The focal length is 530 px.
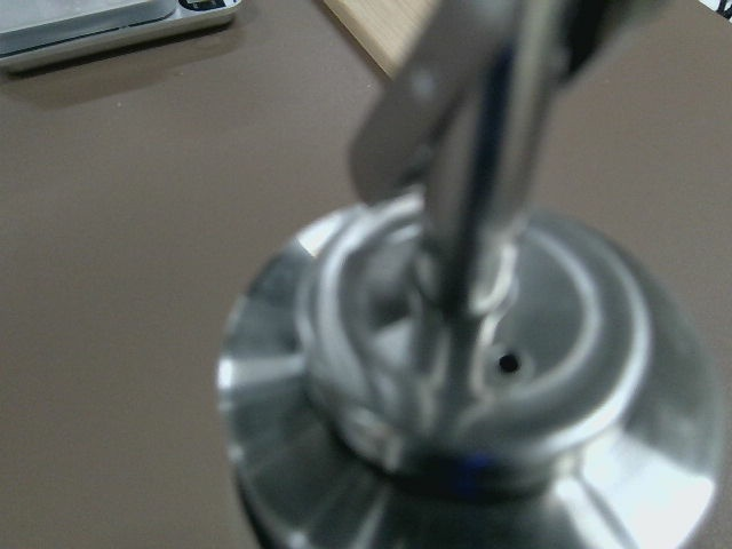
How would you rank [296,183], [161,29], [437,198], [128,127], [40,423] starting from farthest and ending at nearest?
[161,29] > [128,127] > [296,183] > [40,423] > [437,198]

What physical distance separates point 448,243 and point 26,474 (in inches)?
9.32

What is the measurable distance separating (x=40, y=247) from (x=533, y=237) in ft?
0.95

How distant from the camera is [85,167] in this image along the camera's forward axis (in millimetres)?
346

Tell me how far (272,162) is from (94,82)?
0.534 feet

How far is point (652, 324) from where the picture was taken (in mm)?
137

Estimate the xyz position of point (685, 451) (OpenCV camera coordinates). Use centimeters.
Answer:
(7.3, 4.1, 12.0)

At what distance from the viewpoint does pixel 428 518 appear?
4.31 inches

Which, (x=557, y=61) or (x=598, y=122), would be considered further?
(x=598, y=122)

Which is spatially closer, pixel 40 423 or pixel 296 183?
pixel 40 423

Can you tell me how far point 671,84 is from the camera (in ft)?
1.31

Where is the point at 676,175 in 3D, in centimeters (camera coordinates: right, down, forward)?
(20.3, -6.4, 34.7)

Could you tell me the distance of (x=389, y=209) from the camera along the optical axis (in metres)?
0.14

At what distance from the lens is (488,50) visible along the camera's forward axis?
0.08 metres

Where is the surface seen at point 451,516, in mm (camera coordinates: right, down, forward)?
(17, 50, 109)

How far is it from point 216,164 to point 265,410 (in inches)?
10.03

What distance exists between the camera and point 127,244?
0.31m

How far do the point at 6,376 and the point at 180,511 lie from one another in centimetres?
11.8

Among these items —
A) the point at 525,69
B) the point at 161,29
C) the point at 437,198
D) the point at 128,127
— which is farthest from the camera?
the point at 161,29

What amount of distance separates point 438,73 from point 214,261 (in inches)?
9.59

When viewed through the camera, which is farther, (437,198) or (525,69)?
(437,198)

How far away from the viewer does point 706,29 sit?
0.44 meters

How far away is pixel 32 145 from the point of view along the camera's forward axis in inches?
14.05
